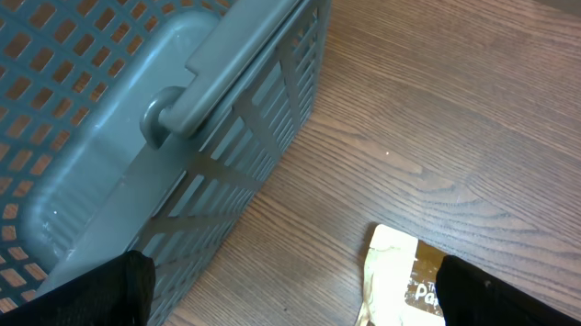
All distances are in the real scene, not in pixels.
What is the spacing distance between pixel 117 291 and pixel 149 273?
2.1 cm

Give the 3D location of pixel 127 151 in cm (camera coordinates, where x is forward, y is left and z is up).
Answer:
(37.5, 20.5, 1.4)

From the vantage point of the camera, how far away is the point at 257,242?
354 mm

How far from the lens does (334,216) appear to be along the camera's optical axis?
34.9 centimetres

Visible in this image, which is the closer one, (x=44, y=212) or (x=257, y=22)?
(x=257, y=22)

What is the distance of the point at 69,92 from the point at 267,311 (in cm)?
33.2

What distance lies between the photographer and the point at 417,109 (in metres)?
0.361

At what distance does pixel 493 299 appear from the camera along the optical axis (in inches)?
2.74

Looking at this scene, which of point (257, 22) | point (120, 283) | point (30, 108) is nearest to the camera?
point (120, 283)

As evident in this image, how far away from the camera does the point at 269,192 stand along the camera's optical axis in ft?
1.191

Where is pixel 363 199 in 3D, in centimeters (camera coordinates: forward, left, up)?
(34.8, -8.5, -4.3)

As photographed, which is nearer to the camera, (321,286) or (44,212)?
(321,286)

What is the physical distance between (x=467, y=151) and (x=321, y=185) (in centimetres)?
17.4

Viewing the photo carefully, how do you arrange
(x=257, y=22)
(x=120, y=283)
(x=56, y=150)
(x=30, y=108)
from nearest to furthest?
(x=120, y=283), (x=257, y=22), (x=30, y=108), (x=56, y=150)

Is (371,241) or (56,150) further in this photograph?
(56,150)

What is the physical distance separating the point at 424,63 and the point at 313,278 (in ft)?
0.965

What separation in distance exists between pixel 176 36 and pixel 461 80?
1.214ft

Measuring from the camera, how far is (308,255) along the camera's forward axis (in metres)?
0.344

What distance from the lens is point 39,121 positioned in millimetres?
321

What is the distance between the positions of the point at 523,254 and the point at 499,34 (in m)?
0.264

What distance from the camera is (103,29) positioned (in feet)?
1.073

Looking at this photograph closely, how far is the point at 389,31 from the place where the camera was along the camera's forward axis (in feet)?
1.265

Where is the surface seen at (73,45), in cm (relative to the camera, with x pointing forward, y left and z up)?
(30.9, 22.7, 12.3)
